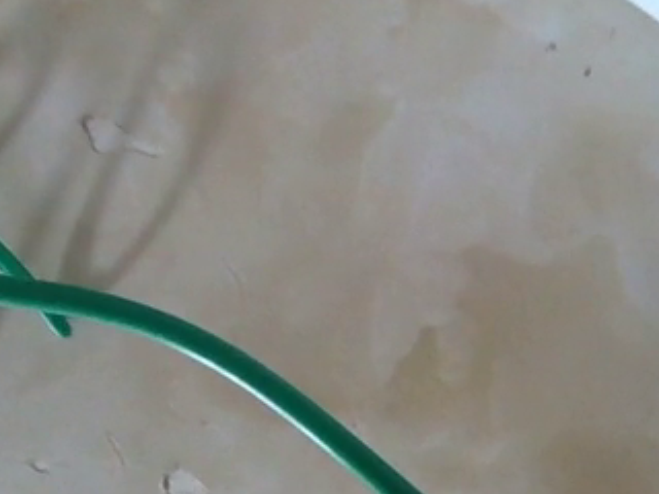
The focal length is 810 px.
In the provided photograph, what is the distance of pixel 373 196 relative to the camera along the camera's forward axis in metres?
0.157

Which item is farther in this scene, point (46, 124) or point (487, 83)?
point (46, 124)

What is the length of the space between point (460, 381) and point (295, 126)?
59 mm

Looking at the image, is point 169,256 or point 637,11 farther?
point 169,256

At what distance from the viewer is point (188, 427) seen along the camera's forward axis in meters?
0.168

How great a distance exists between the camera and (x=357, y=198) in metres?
0.157

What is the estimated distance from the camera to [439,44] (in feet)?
0.499

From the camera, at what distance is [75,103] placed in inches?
6.69

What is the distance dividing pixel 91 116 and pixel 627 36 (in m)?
0.105

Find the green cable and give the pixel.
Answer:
(198, 344)

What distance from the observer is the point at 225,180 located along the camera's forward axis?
0.537 feet

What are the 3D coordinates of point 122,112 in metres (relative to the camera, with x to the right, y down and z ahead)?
(-0.040, -0.027, 0.168)

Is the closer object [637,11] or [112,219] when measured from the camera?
[637,11]

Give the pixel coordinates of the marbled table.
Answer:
[610, 272]

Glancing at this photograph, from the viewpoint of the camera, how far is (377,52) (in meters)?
0.155

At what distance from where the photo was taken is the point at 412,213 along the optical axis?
0.509 feet

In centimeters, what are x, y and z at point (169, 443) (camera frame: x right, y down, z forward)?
(-3.2, 4.0, 17.0)

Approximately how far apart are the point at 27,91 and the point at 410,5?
0.259ft

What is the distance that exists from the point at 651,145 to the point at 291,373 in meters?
0.082
